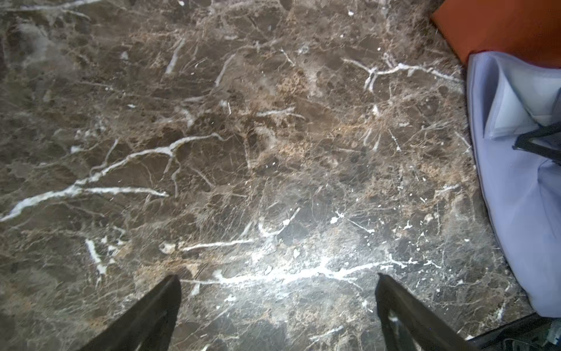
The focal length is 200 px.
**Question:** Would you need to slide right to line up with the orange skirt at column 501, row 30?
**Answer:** Yes

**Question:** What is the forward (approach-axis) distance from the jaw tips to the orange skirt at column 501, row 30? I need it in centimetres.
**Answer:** 24.0 centimetres

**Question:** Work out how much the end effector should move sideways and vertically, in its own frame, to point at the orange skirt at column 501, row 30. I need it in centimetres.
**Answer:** 28.7 centimetres right, then 13.0 centimetres up

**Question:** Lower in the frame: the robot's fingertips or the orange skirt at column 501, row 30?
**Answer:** The robot's fingertips

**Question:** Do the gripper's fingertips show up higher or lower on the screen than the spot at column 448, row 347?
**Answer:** Higher

